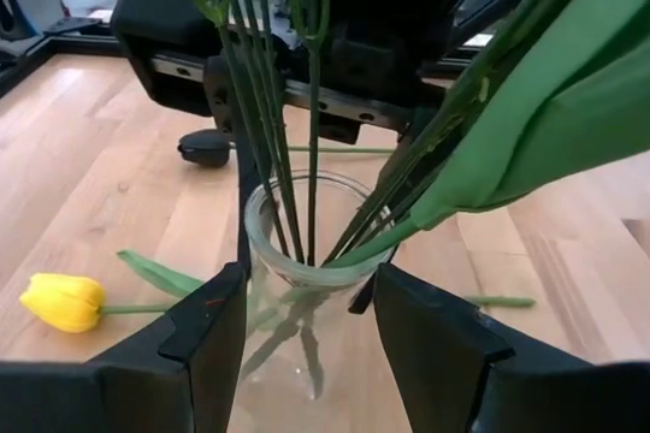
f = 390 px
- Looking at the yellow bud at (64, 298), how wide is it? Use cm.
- Something like 4.2 cm.
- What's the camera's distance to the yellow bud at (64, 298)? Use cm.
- Close to 22.8 cm.
